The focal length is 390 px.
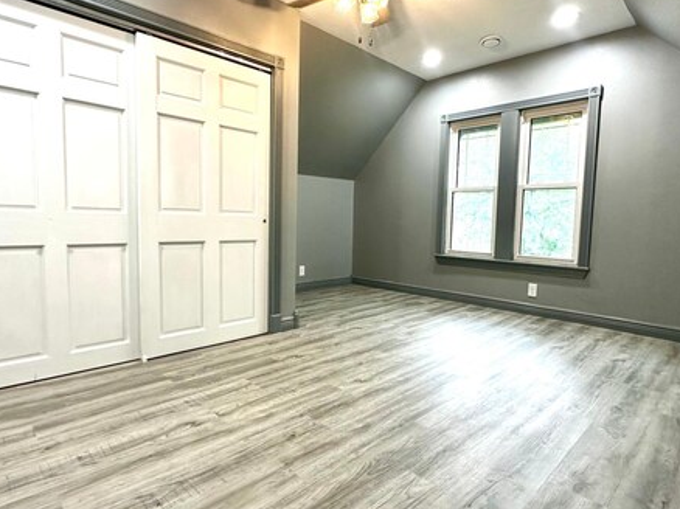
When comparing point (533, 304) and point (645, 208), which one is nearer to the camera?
point (645, 208)

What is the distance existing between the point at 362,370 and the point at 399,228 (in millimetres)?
2846

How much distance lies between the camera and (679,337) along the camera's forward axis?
312 centimetres

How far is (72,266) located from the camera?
2.22 meters

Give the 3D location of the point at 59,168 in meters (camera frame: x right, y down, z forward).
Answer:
(-1.52, -0.47, 2.12)

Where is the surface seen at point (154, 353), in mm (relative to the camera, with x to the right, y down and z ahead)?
(-1186, 627, 2514)

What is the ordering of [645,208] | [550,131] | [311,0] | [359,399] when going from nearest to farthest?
1. [359,399]
2. [311,0]
3. [645,208]
4. [550,131]

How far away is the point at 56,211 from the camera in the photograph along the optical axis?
2130 millimetres

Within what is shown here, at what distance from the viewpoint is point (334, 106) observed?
4.31 meters

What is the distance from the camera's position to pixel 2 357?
2028 millimetres

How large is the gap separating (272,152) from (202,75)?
695 millimetres

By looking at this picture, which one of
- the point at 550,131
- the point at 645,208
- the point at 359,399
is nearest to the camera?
the point at 359,399

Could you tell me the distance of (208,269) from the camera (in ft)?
8.98

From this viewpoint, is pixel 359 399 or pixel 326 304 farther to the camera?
pixel 326 304

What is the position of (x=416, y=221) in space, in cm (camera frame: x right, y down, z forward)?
(95, -42, 484)

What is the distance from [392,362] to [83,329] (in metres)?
1.87

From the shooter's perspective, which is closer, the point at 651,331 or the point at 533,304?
the point at 651,331

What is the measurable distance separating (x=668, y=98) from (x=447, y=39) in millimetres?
1827

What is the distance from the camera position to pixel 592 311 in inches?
140

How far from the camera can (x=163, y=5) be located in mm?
2377

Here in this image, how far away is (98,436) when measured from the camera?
1644 mm

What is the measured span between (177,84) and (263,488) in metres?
2.33

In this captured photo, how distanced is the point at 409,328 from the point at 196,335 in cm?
174
